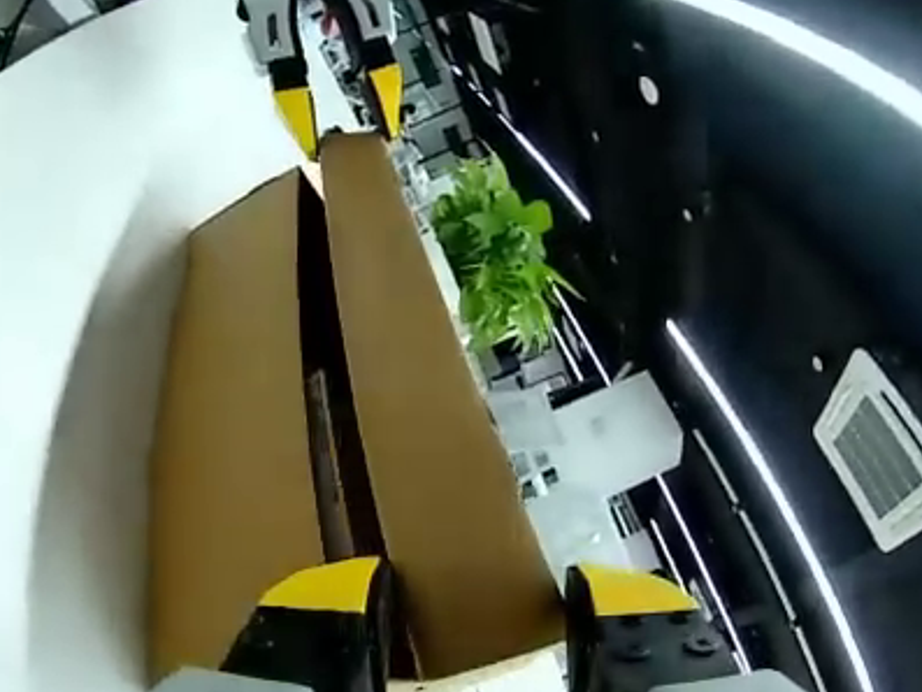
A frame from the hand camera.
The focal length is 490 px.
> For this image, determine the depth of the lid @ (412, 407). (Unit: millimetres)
Maybe 146 mm.
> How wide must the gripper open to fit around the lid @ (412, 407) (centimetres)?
3.9 cm or so.
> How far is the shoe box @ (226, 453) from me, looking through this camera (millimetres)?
The camera is 171 mm from the shoe box @ (226, 453).
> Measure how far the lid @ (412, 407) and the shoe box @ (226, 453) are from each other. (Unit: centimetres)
8.3 cm or so.
